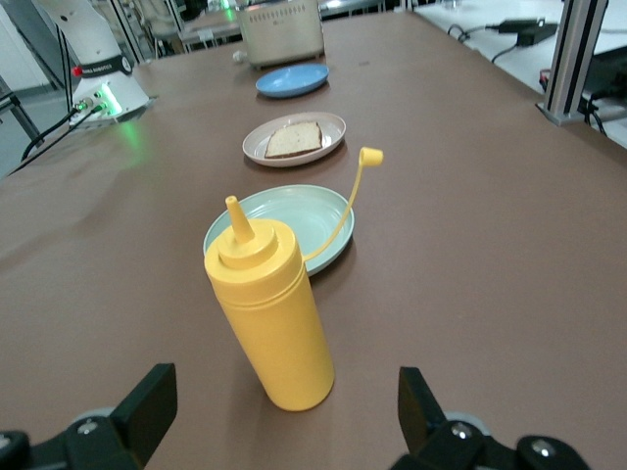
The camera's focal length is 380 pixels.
width of the yellow squeeze bottle at pixel (256, 269)?
(A) 5.9 cm (B) 3.3 cm
A

Work out how far the yellow squeeze bottle at pixel (256, 269) is from the camera's viewpoint.
(A) 9.6 cm (B) 6.4 cm (C) 14.6 cm (D) 22.2 cm
D

What's the distance to the bread at pixel (301, 137) from the camera position?
(A) 42.6 cm (B) 71.9 cm (C) 121.2 cm (D) 204.5 cm
B

